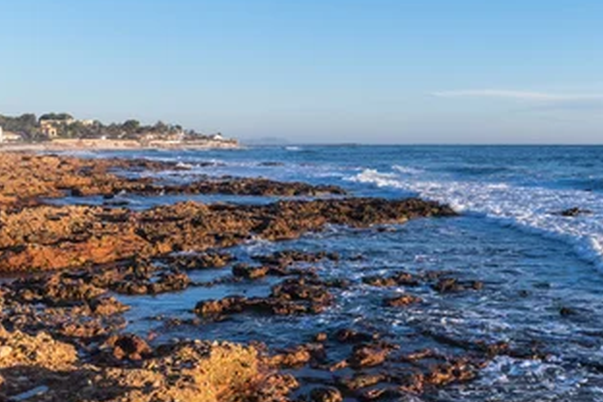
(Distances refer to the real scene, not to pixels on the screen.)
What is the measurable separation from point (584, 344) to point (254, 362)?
4.69 m

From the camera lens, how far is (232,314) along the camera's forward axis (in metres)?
10.9

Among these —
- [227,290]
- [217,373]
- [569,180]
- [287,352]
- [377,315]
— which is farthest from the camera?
[569,180]

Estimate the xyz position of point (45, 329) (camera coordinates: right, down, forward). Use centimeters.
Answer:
(-356, 183, 957)

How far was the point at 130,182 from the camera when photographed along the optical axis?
36009 mm

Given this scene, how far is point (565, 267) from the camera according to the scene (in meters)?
14.5

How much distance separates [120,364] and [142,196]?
23.6 m

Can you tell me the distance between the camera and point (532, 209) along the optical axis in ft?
87.2

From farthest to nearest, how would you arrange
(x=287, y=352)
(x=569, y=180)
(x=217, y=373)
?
(x=569, y=180)
(x=287, y=352)
(x=217, y=373)

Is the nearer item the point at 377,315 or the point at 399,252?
the point at 377,315

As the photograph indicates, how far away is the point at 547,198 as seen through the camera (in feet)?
104

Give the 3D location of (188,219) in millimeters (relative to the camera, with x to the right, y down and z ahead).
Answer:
(-3417, 613, 20777)

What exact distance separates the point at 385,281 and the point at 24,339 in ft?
23.8

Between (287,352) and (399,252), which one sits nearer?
(287,352)

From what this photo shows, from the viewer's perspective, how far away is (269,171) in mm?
56574

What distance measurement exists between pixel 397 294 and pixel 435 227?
10642 millimetres

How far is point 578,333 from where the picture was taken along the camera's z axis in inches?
366

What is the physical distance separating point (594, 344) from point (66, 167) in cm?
4700

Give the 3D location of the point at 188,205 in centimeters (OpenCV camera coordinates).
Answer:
(-396, 23, 2412)

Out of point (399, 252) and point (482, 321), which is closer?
point (482, 321)

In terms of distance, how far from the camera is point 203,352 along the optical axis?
24.4ft

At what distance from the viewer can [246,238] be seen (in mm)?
18882

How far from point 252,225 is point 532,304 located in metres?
11.1
